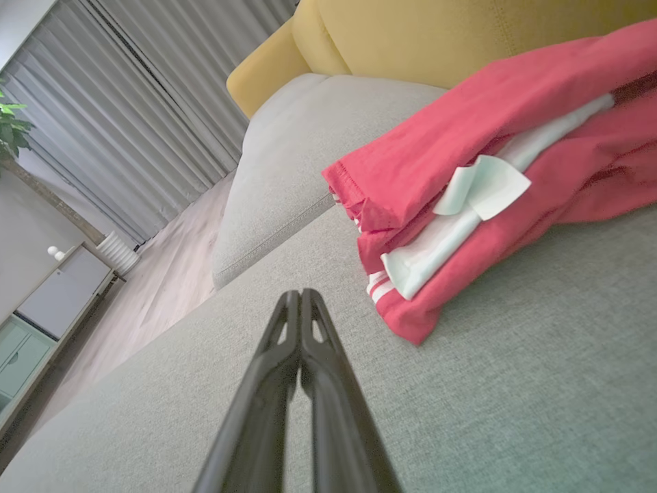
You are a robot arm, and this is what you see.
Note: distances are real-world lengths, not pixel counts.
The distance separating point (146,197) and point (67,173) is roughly three feet.
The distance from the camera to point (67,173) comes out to eleven feet.
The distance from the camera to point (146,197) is twelve feet.
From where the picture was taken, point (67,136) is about eleven feet away.
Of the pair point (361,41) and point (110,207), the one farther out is point (110,207).
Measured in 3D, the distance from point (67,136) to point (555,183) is fourteen feet.
